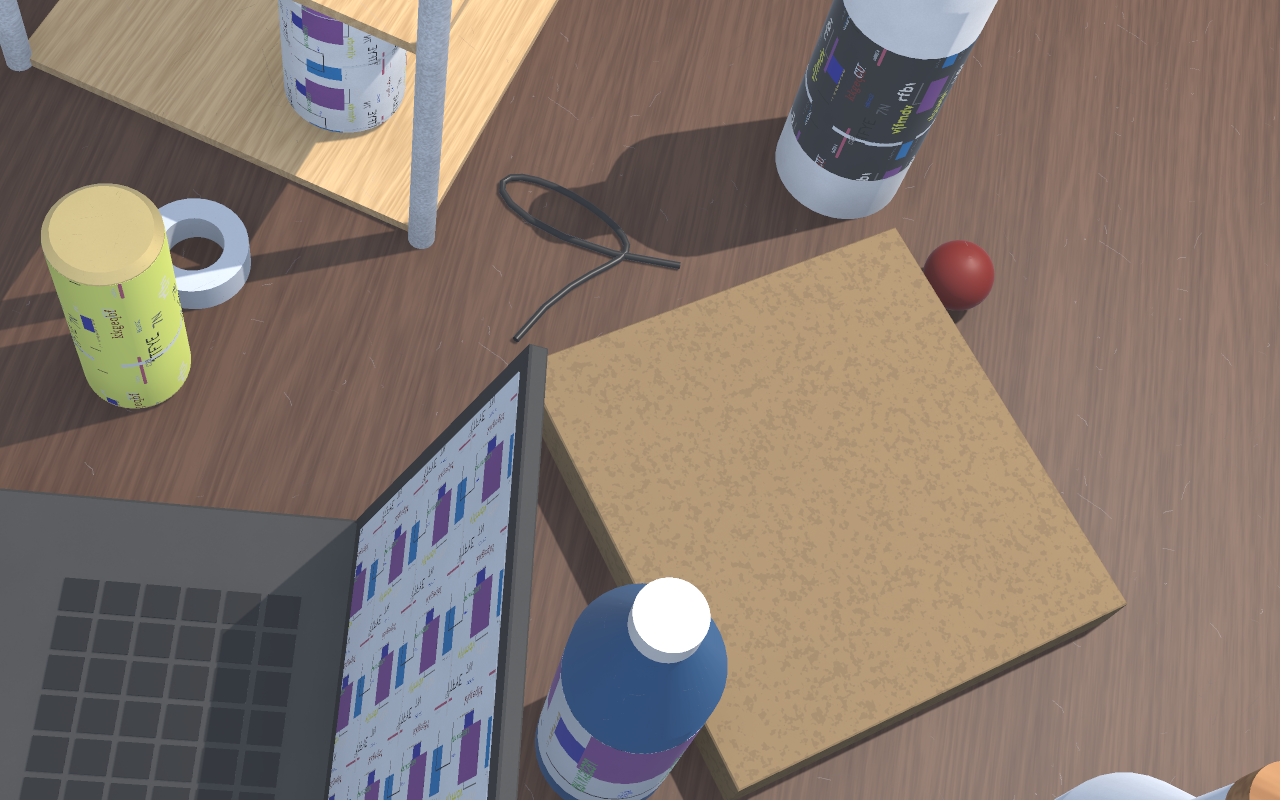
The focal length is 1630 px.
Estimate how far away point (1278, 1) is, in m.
1.078
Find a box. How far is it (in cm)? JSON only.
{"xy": [823, 501], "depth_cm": 83.5}
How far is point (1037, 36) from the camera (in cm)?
103.3
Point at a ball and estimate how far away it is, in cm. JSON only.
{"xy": [960, 274], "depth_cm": 90.0}
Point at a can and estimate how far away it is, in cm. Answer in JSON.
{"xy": [118, 293], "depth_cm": 72.6}
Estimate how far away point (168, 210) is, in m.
0.864
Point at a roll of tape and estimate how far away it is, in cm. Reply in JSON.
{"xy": [218, 230], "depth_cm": 86.6}
